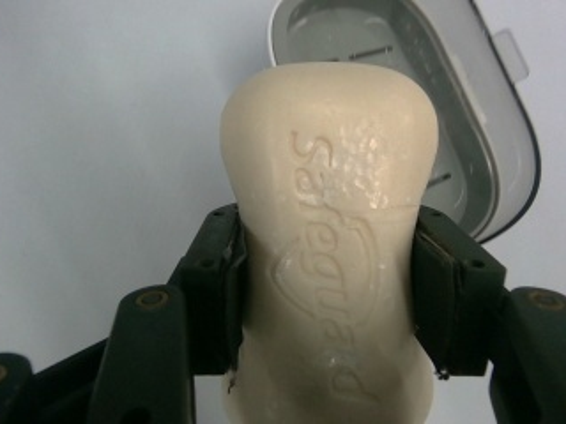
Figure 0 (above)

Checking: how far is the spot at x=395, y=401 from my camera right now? Approximately 2.8 inches.
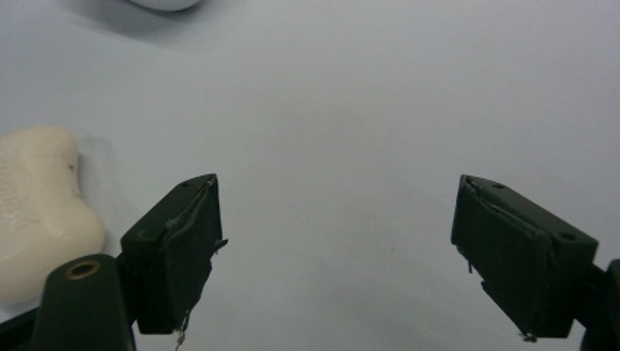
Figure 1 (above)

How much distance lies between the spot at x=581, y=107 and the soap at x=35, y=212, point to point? Approximately 12.1 inches.
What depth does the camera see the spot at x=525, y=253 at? 2.7 inches from the camera.
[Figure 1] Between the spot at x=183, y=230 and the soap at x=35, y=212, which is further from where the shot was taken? The soap at x=35, y=212 is more distant.
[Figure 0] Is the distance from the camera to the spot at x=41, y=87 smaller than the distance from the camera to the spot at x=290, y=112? no
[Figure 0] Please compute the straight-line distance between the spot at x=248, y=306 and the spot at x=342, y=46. About 6.1 inches.
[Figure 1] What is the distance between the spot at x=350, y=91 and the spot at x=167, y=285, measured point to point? Looks like 7.1 inches.
